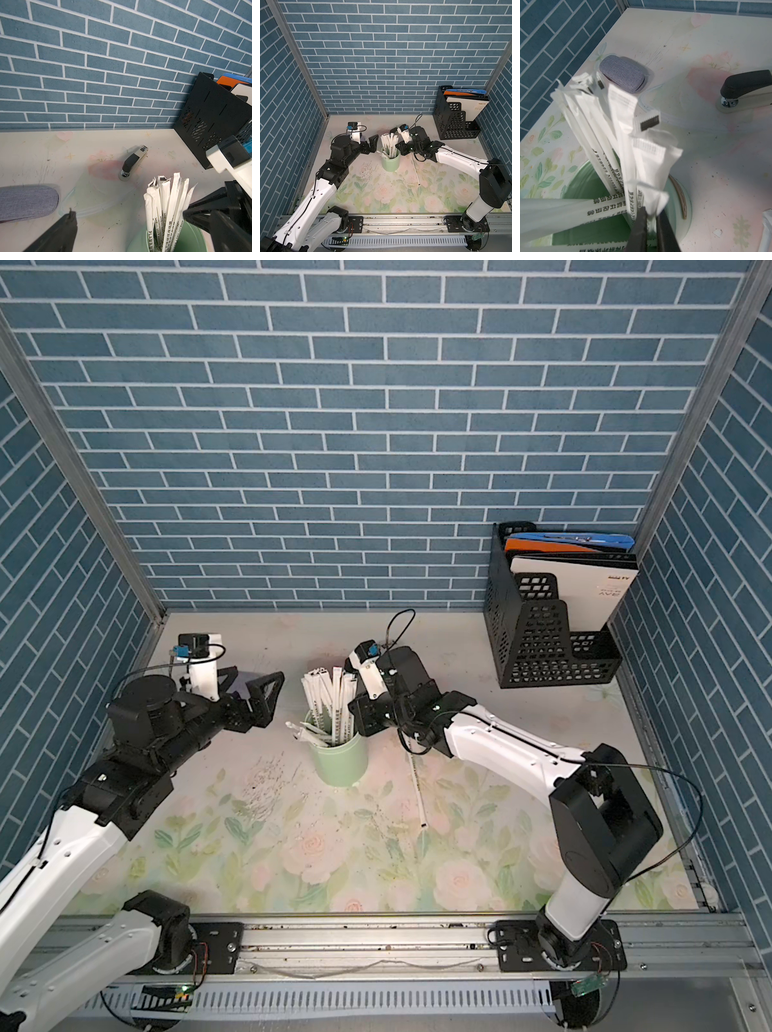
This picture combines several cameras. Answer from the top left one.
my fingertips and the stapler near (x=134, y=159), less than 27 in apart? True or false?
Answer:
True
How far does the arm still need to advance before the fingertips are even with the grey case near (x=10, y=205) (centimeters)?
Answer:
13.9 cm
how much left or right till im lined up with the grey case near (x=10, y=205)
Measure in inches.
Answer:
Left by 10.8 in
